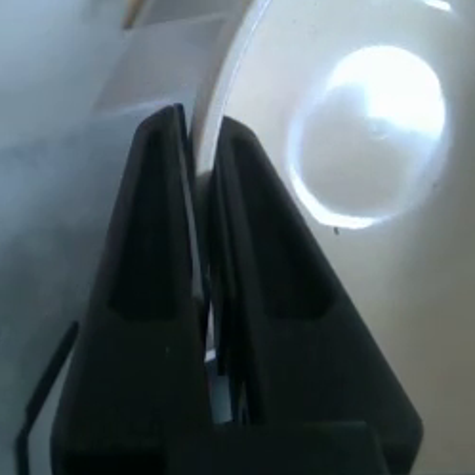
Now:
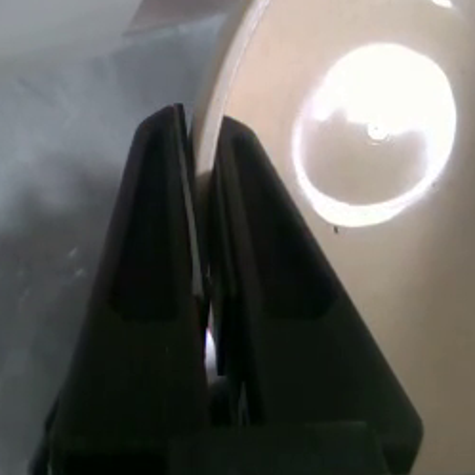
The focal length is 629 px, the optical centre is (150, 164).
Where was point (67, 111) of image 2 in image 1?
[50, 171]
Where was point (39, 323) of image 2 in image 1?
[24, 342]
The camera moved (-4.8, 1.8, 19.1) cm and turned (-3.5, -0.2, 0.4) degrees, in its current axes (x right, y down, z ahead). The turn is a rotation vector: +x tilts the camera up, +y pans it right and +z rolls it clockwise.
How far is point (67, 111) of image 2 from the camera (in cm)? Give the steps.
Match in image 1: (50, 171)
Lens distortion: small
With the camera's turn undone = (50, 171) rotated by (3.5, 0.2, -0.4) degrees = (52, 133)
Disparity in y = 133 - 111 = 22 px
Pixels from centre = 133 - 164 = -31 px
Depth = (focal length · move down - pixels from centre · move ahead) / disparity = (629 · 1.8 - (-31) · 19.1) / 22 = (1132.2 - (-592.1)) / 22 = 1724.3 / 22 = 78.4 cm
